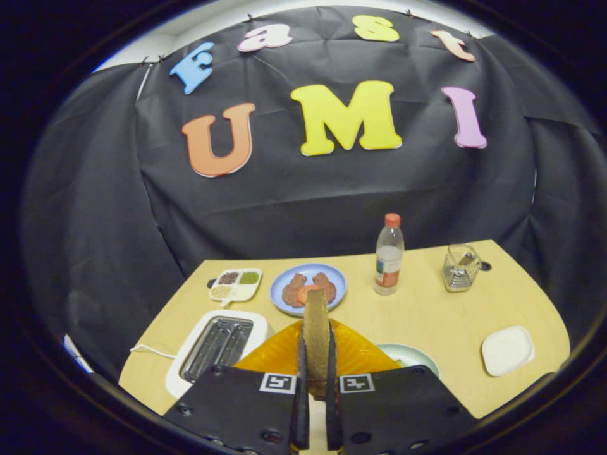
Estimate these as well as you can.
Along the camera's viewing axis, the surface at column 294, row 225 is 79.8 centimeters out.
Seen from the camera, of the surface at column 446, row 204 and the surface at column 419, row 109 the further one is the surface at column 446, row 204.
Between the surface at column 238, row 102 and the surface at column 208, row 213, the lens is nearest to the surface at column 238, row 102.
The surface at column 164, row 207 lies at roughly 78.5 centimeters from the camera.
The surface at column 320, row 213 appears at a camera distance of 76.7 centimeters.
